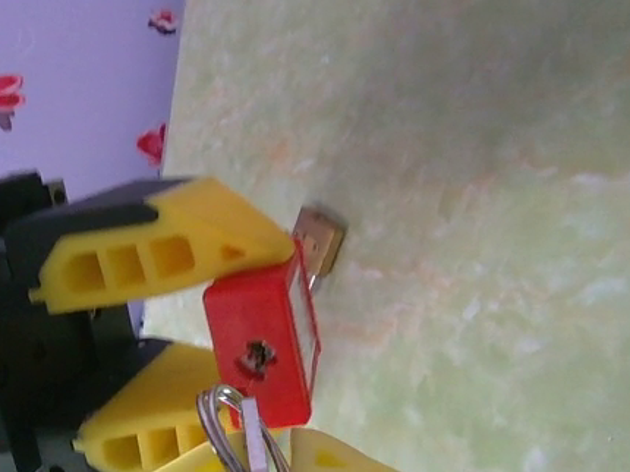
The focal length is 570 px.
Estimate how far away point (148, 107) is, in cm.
81.2
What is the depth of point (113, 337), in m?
0.202
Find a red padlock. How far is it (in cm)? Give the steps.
Position in the image: (261, 314)
Opposite edges: (251, 271), (284, 427)
Apparent size = sqrt((284 - 251)^2 + (427 - 271)^2) = 159 px
True size ≈ 4.0 cm
Depth = focal length * true size / apparent size = 570 * 4.0 / 159 = 14.3 cm
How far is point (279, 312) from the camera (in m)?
0.134
